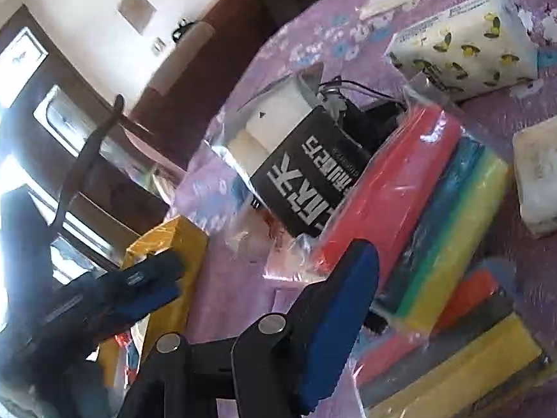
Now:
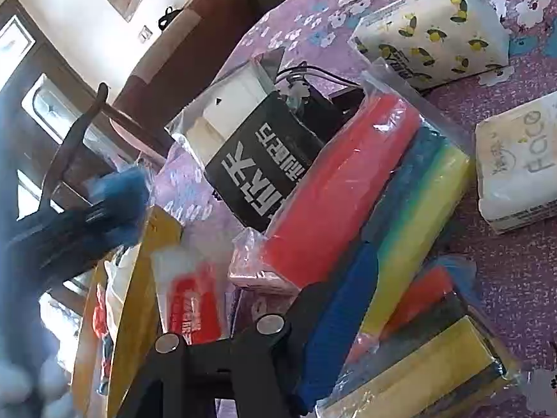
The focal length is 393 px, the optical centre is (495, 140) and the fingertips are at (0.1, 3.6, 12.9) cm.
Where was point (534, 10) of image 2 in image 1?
out of view
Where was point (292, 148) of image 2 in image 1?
[340, 159]
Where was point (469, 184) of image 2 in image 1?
[509, 190]
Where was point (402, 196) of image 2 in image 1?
[448, 202]
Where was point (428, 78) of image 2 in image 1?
[460, 90]
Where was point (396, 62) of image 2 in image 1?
[431, 76]
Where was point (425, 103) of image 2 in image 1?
[464, 114]
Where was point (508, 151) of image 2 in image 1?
[545, 159]
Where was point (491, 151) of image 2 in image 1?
[529, 159]
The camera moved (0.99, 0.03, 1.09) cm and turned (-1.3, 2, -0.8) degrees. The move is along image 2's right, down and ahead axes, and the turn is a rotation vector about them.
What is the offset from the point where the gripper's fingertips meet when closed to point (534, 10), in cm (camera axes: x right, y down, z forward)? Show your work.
In image 1: out of view, so can't triangulate
Estimated depth ≈ 21.8 cm
Right of the camera ≈ 2.3 cm
Down from the camera ≈ -7.5 cm
From the fingertips = (right, down, depth) − fingertips = (2.3, -7.5, 21.8) − (0.1, 3.6, 12.9) = (2.2, -11.1, 8.9) cm
Would closing now pinch that exact spot? no
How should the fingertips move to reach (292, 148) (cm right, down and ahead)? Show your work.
In image 1: (340, 159)
Lens distortion: too large to triangulate
Estimated depth ≈ 13.8 cm
Right of the camera ≈ -7.9 cm
Down from the camera ≈ 0.3 cm
From the fingertips = (right, down, depth) − fingertips = (-7.9, 0.3, 13.8) − (0.1, 3.6, 12.9) = (-8.0, -3.3, 0.9) cm
Would closing now pinch that exact spot? no
